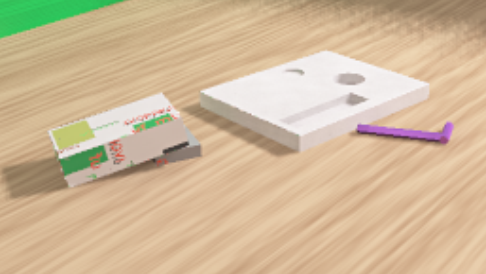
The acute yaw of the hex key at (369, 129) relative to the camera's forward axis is 68°.
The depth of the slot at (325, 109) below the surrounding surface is 0.8cm.
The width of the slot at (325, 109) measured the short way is 2.3cm.
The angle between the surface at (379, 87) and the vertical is 90°.
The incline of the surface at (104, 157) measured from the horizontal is 90°.
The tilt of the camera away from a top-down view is 65°.
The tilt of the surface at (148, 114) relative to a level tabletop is 9°.
